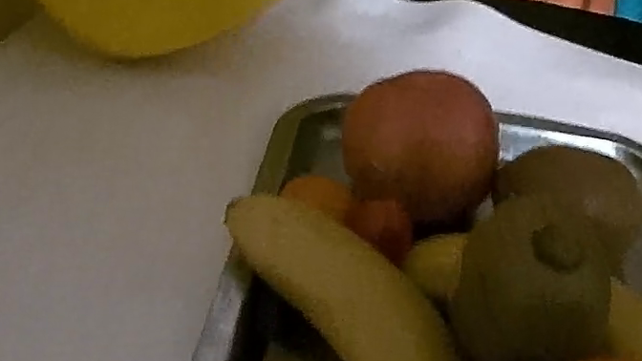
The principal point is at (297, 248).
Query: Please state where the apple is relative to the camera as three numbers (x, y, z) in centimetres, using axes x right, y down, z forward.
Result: (4.8, -4.3, 26.7)
